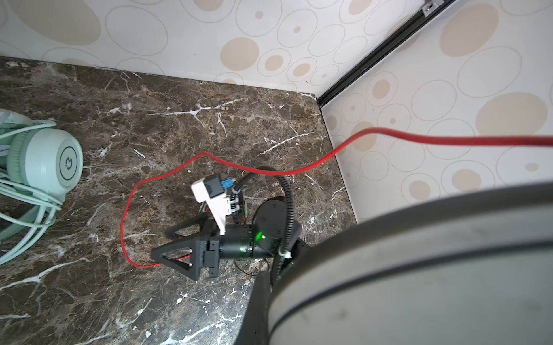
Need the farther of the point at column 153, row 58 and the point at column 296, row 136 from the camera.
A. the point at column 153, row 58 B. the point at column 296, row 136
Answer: B
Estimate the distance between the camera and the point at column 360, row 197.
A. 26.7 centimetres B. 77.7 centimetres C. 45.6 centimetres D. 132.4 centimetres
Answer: B
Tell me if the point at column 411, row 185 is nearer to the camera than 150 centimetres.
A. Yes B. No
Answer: A
